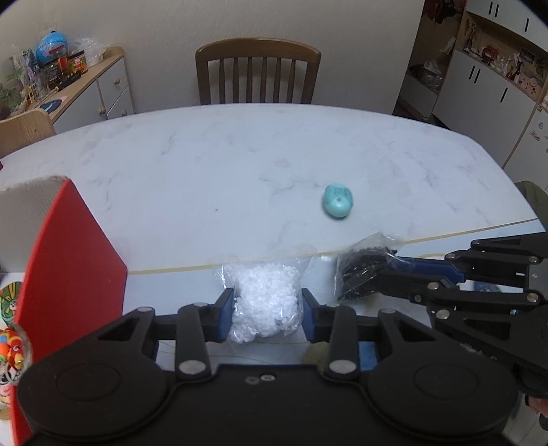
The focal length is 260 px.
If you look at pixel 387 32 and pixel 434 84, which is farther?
pixel 434 84

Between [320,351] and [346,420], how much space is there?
136 millimetres

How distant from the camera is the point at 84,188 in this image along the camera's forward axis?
25.9 cm

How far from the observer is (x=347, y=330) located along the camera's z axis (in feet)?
0.271

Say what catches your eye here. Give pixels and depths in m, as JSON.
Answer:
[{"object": "marble bench", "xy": [240, 165], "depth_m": 0.294}, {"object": "red box", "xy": [72, 274], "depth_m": 0.114}]

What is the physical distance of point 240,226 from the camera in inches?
9.40

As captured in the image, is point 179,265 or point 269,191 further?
point 269,191

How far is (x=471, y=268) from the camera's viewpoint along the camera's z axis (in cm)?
12.8

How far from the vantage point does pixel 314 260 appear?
0.222 metres

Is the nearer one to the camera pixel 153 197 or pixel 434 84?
pixel 153 197

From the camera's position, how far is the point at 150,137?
1.063 feet

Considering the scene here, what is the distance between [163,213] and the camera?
241 millimetres

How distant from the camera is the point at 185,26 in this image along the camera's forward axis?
0.671m

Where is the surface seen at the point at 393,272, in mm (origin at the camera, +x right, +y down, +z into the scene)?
(78, 24, 147)

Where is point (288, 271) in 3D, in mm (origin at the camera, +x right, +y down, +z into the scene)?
(13, 24, 165)

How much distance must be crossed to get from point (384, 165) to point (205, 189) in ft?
0.790

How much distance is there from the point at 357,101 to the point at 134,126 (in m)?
1.073

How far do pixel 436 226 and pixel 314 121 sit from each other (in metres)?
0.240
